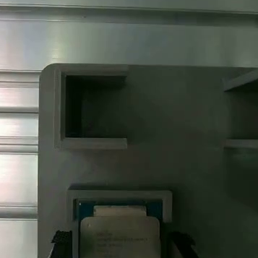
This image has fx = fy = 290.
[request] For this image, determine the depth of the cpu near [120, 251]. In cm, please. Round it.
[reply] Around 15 centimeters.
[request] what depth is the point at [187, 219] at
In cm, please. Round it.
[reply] It's 17 centimeters away.
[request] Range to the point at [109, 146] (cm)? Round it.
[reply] About 13 centimeters.
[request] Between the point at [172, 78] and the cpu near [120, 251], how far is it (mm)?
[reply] Roughly 101 millimeters.
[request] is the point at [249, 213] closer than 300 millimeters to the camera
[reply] yes
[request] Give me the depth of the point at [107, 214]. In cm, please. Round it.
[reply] The depth is 15 centimeters.
